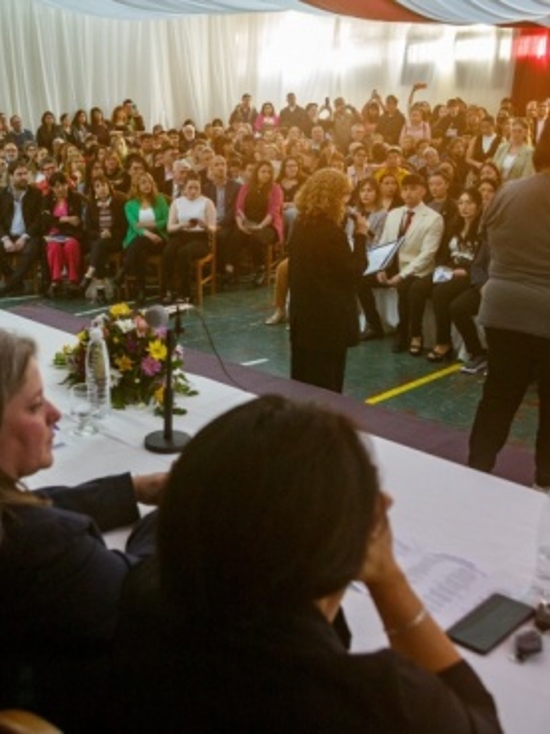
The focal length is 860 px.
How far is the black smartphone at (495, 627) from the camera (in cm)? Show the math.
Edge pixels: (462, 646), (518, 600)
Real size parallel to the image plane ≈ 12.2 cm
Size in pixels = √((518 − 462)² + (646 − 600)²) = 72 px
Depth = focal length × real size / size in pixels = 860 × 12.2 / 72 = 145.7 cm
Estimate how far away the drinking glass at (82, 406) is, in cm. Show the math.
Edge pixels: (80, 383), (87, 436)
Real size parallel to the image plane ≈ 15.0 cm
Size in pixels = √((87 − 80)² + (436 − 383)²) = 53 px
Depth = focal length × real size / size in pixels = 860 × 15.0 / 53 = 243.4 cm
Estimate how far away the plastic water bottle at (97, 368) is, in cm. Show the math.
Edge pixels: (96, 318), (99, 420)
Real size parallel to the image plane ≈ 29.2 cm
Size in pixels = √((99 − 96)² + (420 − 318)²) = 102 px
Depth = focal length × real size / size in pixels = 860 × 29.2 / 102 = 246.2 cm
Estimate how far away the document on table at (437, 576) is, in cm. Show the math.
Edge pixels: (396, 537), (459, 618)
Real size parallel to the image plane ≈ 18.8 cm
Size in pixels = √((459 − 396)² + (618 − 537)²) = 103 px
Depth = focal length × real size / size in pixels = 860 × 18.8 / 103 = 157.0 cm
